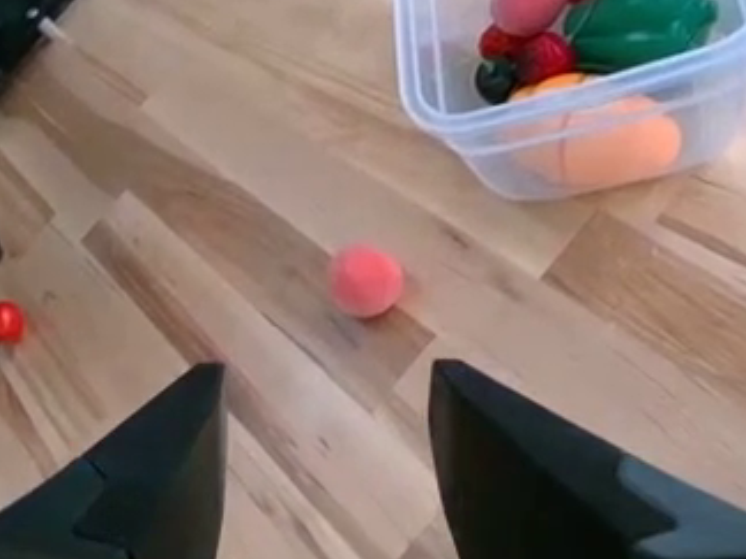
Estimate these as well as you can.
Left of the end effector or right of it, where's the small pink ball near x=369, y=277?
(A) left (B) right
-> B
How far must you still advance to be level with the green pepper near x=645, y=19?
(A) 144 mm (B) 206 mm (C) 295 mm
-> B
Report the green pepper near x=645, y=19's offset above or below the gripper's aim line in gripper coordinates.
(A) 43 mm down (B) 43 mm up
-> B
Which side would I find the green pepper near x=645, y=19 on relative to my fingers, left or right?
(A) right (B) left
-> A
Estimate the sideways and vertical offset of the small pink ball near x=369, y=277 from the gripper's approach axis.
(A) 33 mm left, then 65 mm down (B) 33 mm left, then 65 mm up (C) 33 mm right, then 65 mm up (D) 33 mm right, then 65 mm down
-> D
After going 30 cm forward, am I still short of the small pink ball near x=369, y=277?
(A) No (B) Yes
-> A
